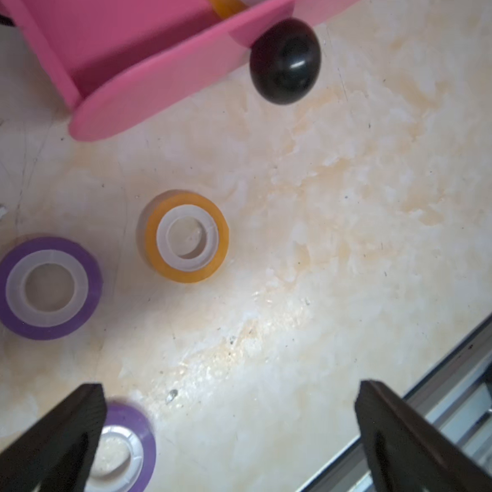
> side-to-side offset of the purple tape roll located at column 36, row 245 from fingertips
10.7cm left.
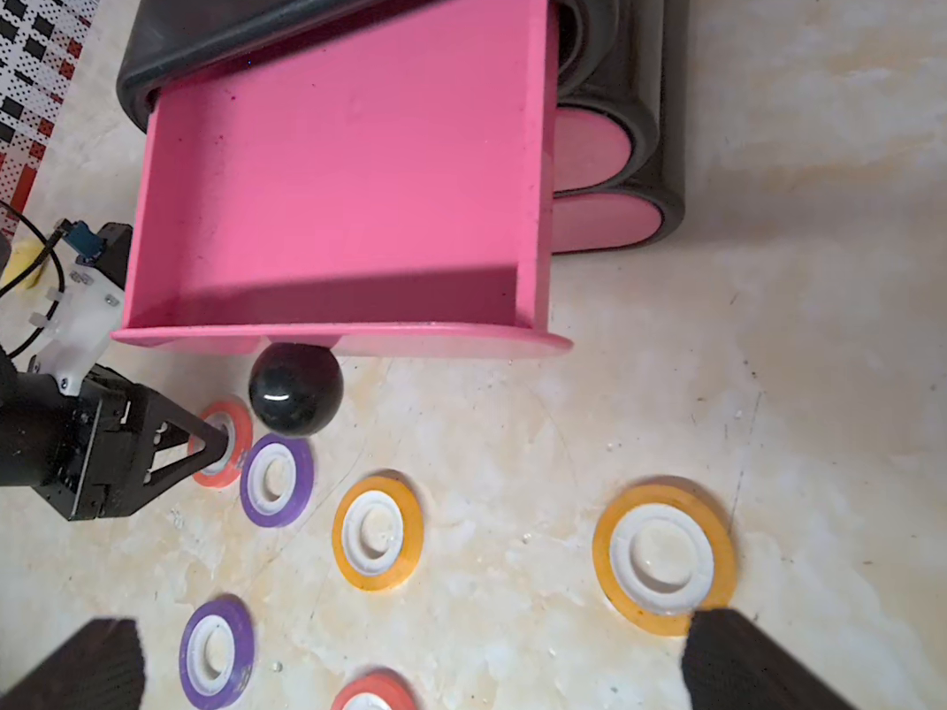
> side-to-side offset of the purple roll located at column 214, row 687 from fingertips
11.5cm left.
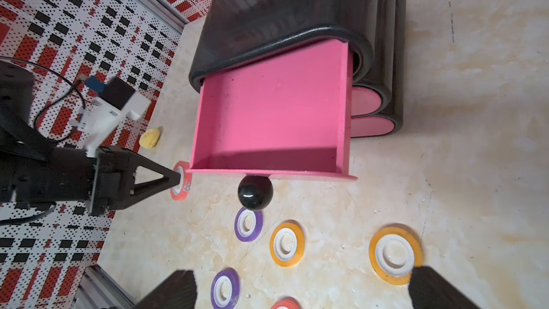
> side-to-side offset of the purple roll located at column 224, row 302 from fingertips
11.7cm left.
